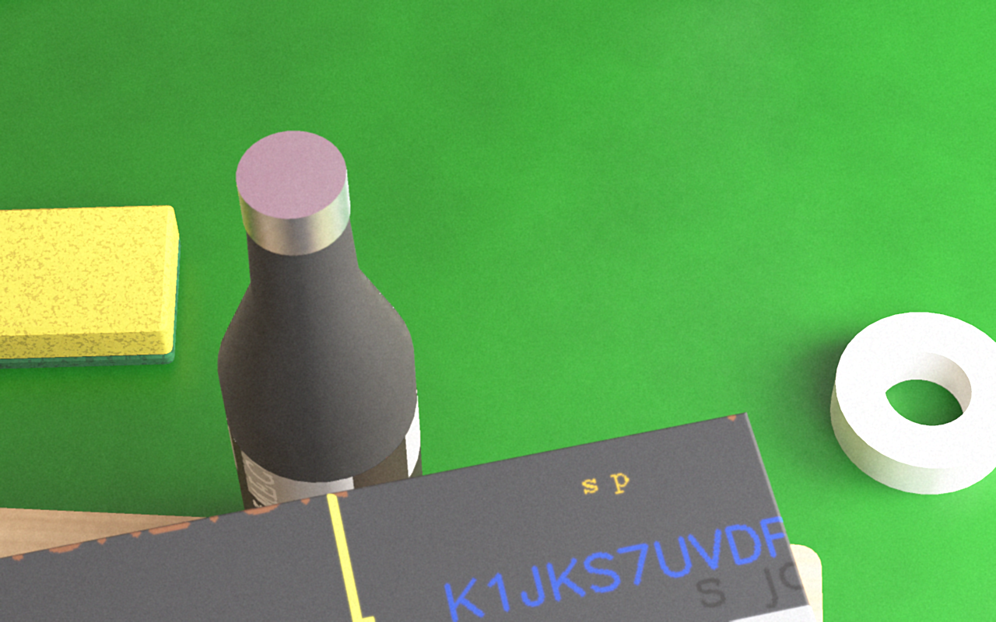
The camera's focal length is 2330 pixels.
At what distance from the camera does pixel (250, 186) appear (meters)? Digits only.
0.630

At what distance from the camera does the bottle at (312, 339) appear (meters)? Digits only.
0.669

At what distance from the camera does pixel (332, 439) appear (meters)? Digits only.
0.692

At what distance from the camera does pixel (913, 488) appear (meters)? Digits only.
0.838

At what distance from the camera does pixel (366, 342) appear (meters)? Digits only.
0.680

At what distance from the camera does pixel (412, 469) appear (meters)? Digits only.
0.741

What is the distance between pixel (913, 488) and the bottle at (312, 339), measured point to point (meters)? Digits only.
0.270

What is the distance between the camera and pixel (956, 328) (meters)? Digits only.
0.857

